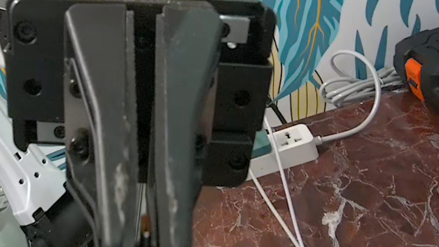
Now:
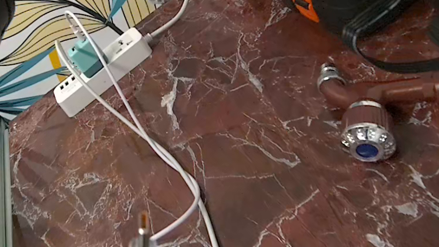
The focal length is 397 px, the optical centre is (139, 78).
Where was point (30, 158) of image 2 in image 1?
hidden
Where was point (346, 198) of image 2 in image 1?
out of view
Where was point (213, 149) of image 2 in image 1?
out of view
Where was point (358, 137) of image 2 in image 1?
out of view
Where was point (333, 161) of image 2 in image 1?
out of view
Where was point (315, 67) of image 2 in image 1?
out of view
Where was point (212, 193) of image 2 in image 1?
out of view
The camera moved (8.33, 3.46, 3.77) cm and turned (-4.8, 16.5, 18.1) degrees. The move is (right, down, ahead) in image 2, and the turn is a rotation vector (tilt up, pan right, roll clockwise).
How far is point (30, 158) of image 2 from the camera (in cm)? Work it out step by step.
Same point in image 1: hidden, so can't triangulate
Depth ≈ 58.6 cm
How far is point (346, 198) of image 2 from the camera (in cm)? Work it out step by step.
Same point in image 1: out of view, so can't triangulate
Depth ≈ 31.1 cm
